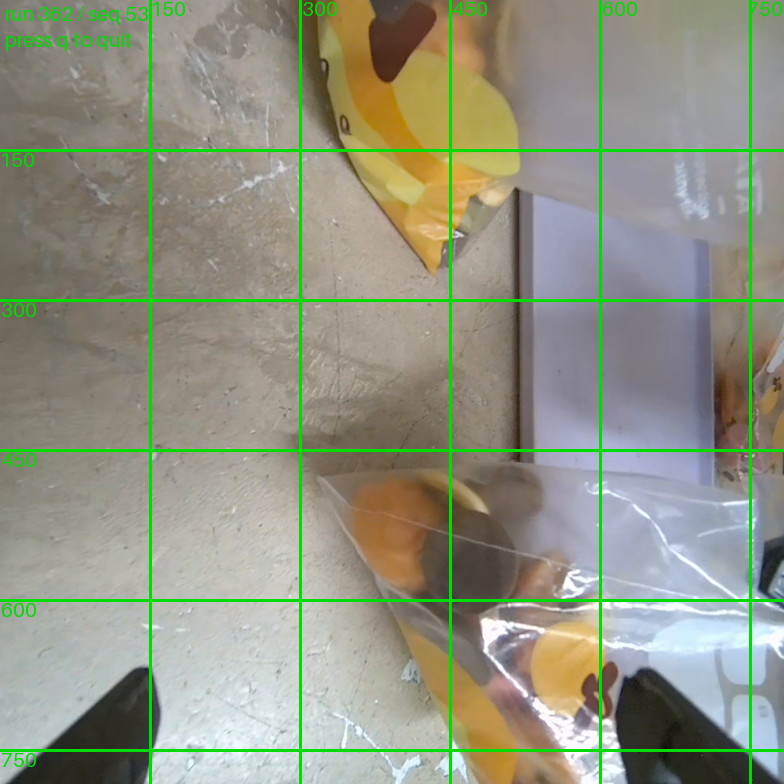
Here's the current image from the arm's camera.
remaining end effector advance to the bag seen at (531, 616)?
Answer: 5.5 cm
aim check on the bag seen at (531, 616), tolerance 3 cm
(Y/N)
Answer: N
